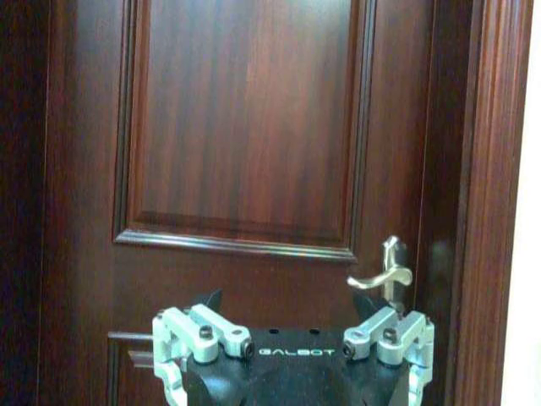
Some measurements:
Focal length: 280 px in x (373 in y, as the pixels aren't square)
What's the depth of the point at (x=313, y=304) in this frame in cm? No need to be exact. Leave out the unit.
51
Range to the point at (x=483, y=121) in cm? No need to be exact. Leave out the unit.
42
Which is closer to the camera if you compare the point at (x=422, y=40) and the point at (x=471, y=214)?
point at (x=471, y=214)
What's the depth to the point at (x=359, y=272) in cm? No need to be exact. Leave out the unit.
52
Estimate the distance that separates the point at (x=422, y=40) and the point at (x=359, y=272). Report lengths in cm. No need to be exact. Leave out the unit.
35
How far away from the viewer does the point at (x=254, y=28) sit in cm? No need to be exact. Leave out the unit.
50
